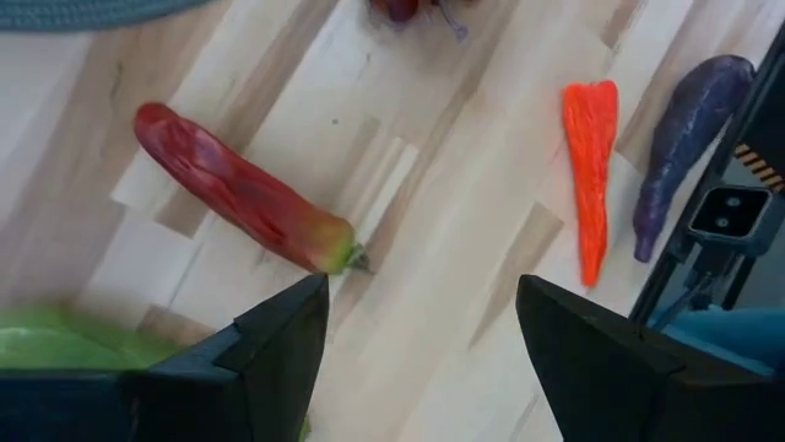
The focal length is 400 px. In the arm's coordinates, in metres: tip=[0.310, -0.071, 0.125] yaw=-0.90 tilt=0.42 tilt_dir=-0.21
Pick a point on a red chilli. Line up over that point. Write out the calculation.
Red chilli: at (247, 189)
Where the gripper would land: (348, 243)
Offset right in the picture ≈ -0.051 m
Offset up in the picture ≈ 0.029 m
Picture right, in the arm's axes = (cos(yaw), sin(yaw)) = (cos(-0.90), sin(-0.90)) = (0.622, -0.783)
Picture up, in the arm's axes = (-sin(yaw), cos(yaw)) = (0.783, 0.622)
Move = offset right · picture right + offset up · picture up = -0.051 · (0.622, -0.783) + 0.029 · (0.783, 0.622) = (-0.009, 0.058) m
Target = tip + move = (0.310, -0.071) + (-0.009, 0.058) = (0.301, -0.013) m
Distance to move = √((-0.009)² + 0.058²) = 0.059 m
Already lined up (within 0.02 m)? 0.059 ≥ 0.02, so no
